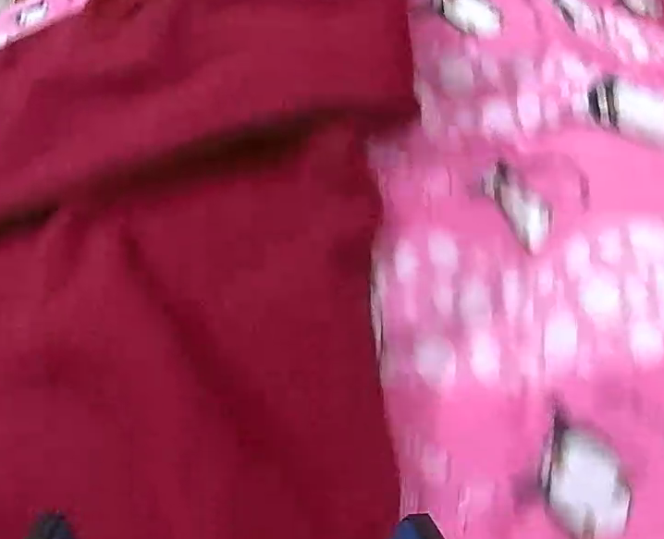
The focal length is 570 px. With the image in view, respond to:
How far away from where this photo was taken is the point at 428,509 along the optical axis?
7.49 inches

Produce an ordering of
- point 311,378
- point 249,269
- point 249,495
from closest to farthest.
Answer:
1. point 249,495
2. point 311,378
3. point 249,269

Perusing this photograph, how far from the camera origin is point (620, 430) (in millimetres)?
182

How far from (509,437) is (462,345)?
0.04 m

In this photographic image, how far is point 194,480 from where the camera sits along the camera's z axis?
0.586 ft

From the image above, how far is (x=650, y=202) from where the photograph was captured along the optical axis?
0.778 feet

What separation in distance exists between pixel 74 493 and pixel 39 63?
284 mm

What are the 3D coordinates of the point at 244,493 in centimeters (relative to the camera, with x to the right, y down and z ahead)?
(-2.8, 7.3, 17.6)

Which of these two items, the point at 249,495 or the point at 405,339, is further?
the point at 405,339

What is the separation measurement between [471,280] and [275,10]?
0.581 feet

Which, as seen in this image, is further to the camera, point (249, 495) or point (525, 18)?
point (525, 18)

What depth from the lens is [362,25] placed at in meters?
0.28

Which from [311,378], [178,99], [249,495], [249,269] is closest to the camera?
[249,495]

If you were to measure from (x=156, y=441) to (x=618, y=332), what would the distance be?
18.1cm

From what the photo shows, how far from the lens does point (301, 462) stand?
18.5cm

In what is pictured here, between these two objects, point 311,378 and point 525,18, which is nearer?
point 311,378

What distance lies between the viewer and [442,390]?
22.1 centimetres

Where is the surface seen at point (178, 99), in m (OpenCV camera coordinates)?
(-0.077, -0.092, 0.285)

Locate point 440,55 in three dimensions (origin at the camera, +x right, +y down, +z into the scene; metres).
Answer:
(0.063, -0.120, 0.300)

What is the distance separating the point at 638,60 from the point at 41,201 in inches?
15.54

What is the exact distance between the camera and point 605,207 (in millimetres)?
239

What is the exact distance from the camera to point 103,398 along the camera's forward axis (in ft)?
0.72

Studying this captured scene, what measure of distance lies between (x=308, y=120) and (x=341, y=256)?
0.07 meters
